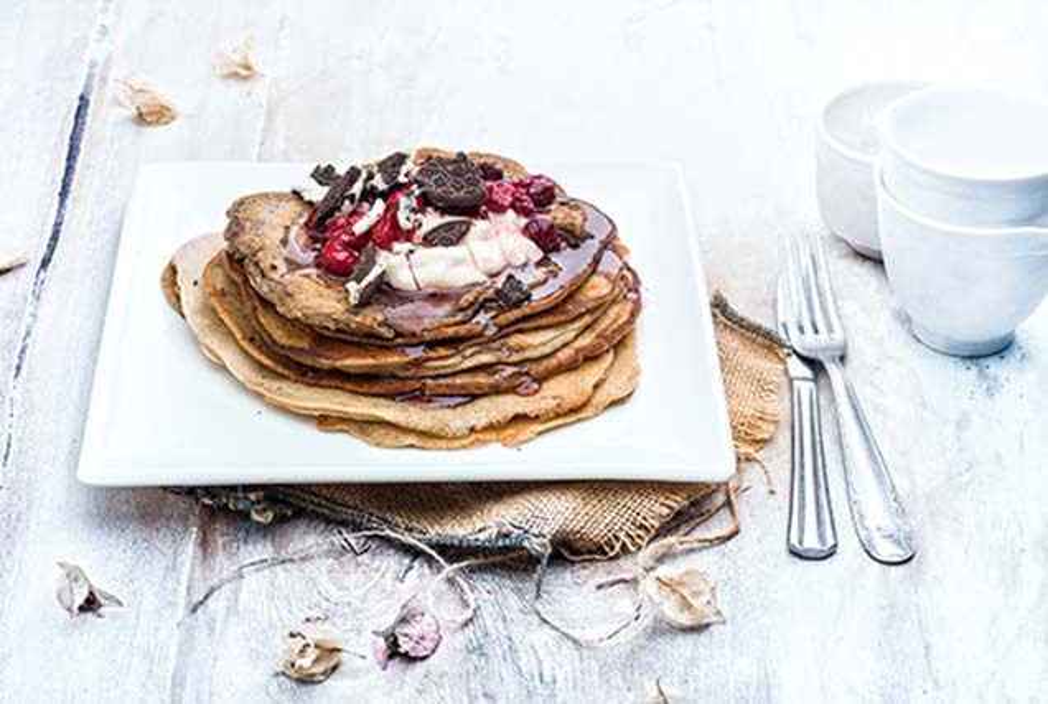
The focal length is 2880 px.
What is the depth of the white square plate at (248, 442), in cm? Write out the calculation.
Edges: (102, 327), (714, 327)
True span ≈ 22.0 cm
Span in the image = 714 − 102 = 612 px
Depth = focal length × true span ÷ span in the image = 2880 × 22.0 ÷ 612 = 103.5 cm
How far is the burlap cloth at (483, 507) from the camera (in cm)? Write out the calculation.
Edges: (249, 519), (774, 332)
True span ≈ 19.7 cm
Span in the image = √((774 − 249)² + (519 − 332)²) = 557 px
Depth = focal length × true span ÷ span in the image = 2880 × 19.7 ÷ 557 = 101.9 cm
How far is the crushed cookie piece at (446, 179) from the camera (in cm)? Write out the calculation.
Edges: (416, 182), (485, 182)
True span ≈ 2.6 cm
Span in the image = 485 − 416 = 69 px
Depth = focal length × true span ÷ span in the image = 2880 × 2.6 ÷ 69 = 108.5 cm
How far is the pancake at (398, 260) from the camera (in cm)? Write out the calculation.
Edges: (245, 275), (611, 218)
True span ≈ 13.4 cm
Span in the image = √((611 − 245)² + (275 − 218)²) = 370 px
Depth = focal length × true span ÷ span in the image = 2880 × 13.4 ÷ 370 = 104.3 cm
